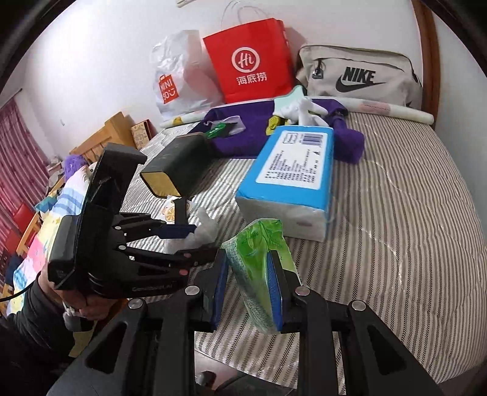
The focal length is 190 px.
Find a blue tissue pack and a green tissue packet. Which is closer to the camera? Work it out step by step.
Blue tissue pack: at (286, 185), depth ~ 17.5 cm
Green tissue packet: at (247, 249), depth ~ 12.8 cm
Compare the depths: 12.8 < 17.5
Closer: green tissue packet
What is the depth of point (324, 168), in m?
0.179
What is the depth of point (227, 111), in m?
0.482
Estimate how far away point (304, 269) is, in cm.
17.7
